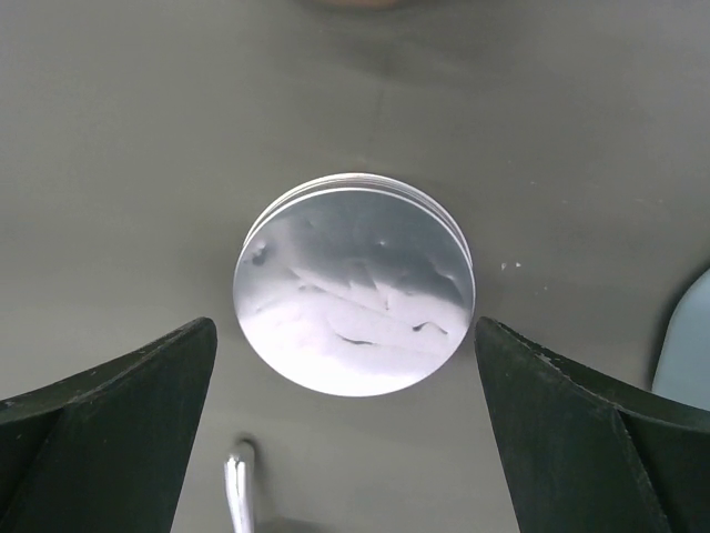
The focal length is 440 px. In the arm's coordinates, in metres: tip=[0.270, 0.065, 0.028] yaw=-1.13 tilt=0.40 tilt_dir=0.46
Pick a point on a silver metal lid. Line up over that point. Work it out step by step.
Silver metal lid: at (356, 288)
Spot straight below the gripper: (344, 319)
Error right in the picture ~ 0.004 m
Error up in the picture ~ 0.014 m
Picture right, in the arm's axes = (cos(yaw), sin(yaw)) = (cos(-1.13), sin(-1.13)) = (0.427, -0.904)
Picture up, in the arm's axes = (-sin(yaw), cos(yaw)) = (0.904, 0.427)
Move = error right * picture right + error up * picture up = 0.004 * (0.427, -0.904) + 0.014 * (0.904, 0.427) = (0.014, 0.002) m
Target = tip + move = (0.270, 0.065) + (0.014, 0.002) = (0.284, 0.067) m
Length of the move = sqrt(0.014**2 + 0.002**2) = 0.014 m
Lined up before moving (within 0.02 m)? 0.014 < 0.02, so yes
